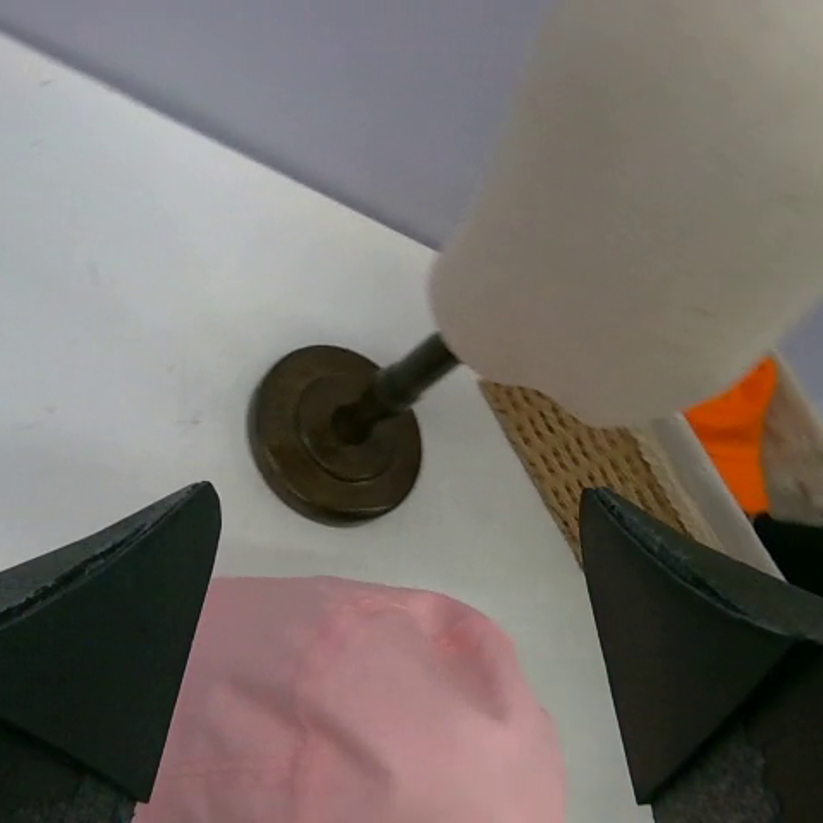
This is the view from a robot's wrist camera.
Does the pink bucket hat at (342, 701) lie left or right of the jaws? Left
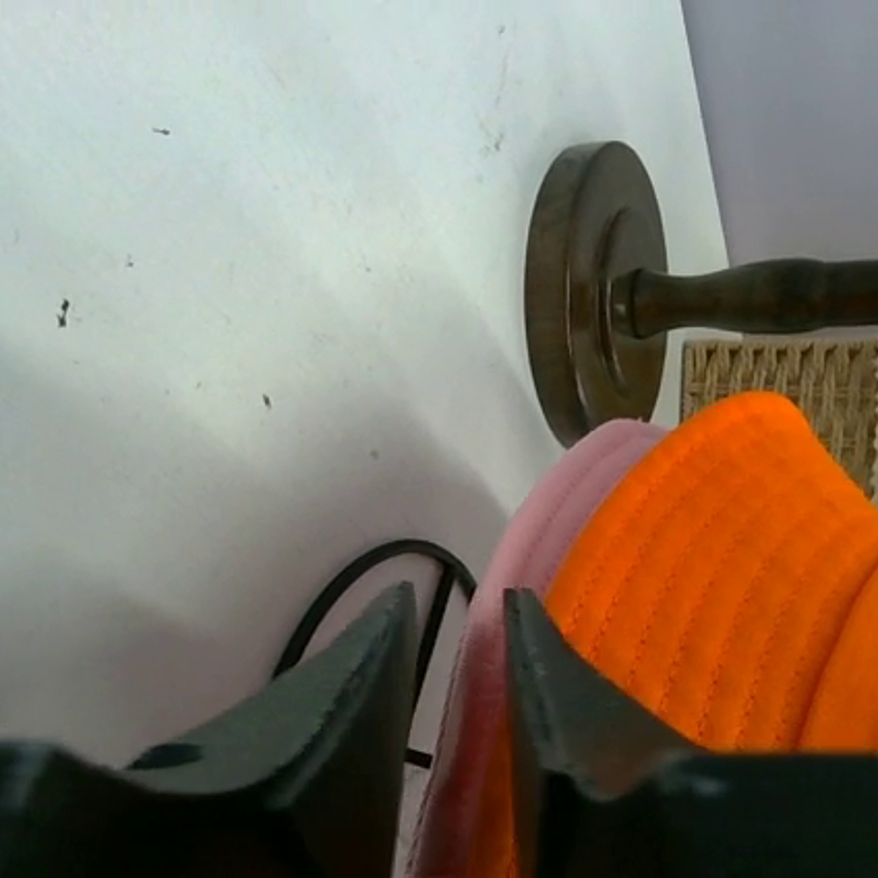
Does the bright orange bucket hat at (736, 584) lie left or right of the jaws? Right
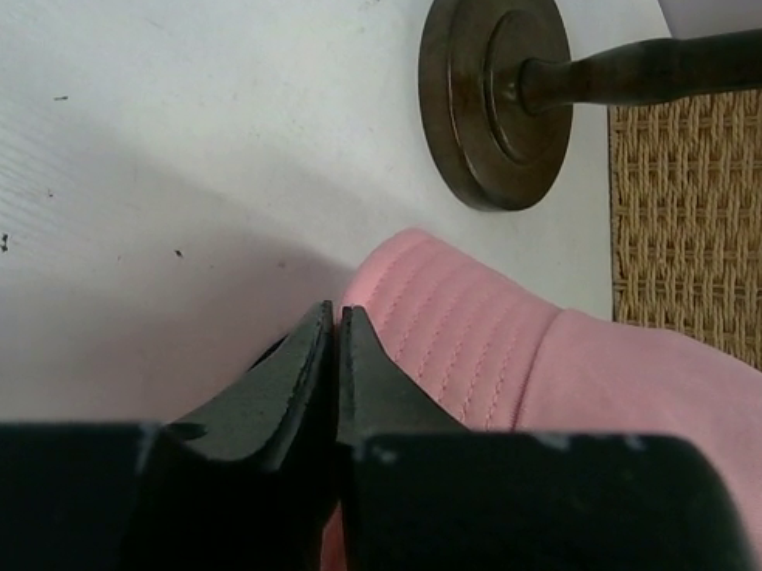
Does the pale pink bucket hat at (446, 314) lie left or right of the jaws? Right
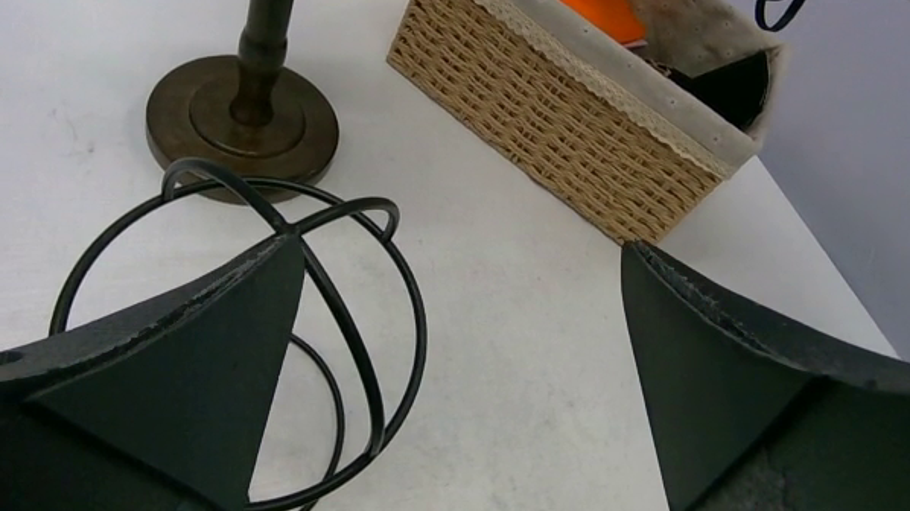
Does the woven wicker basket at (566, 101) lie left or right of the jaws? Right
